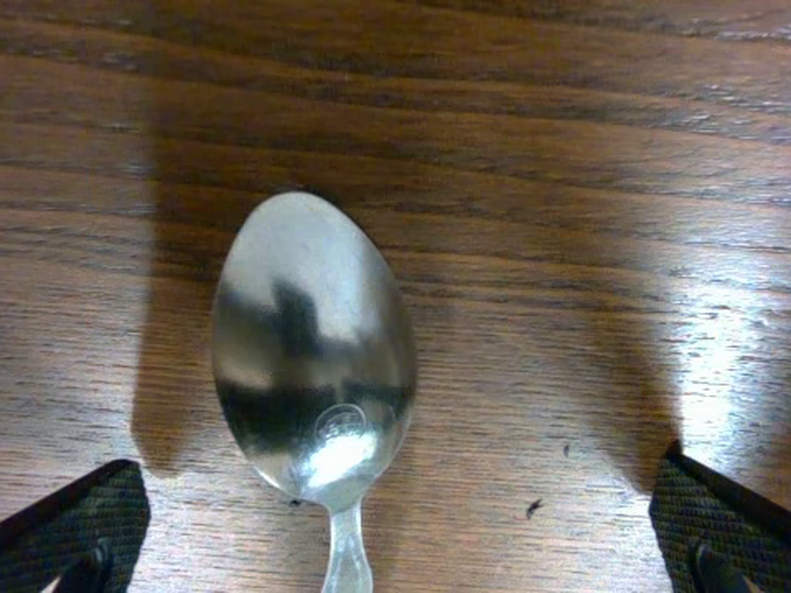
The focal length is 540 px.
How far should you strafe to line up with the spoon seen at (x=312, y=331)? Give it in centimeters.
Maybe 1.1 cm to the left.
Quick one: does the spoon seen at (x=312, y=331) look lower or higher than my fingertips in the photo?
In the photo, the spoon seen at (x=312, y=331) appears higher than the fingertips.
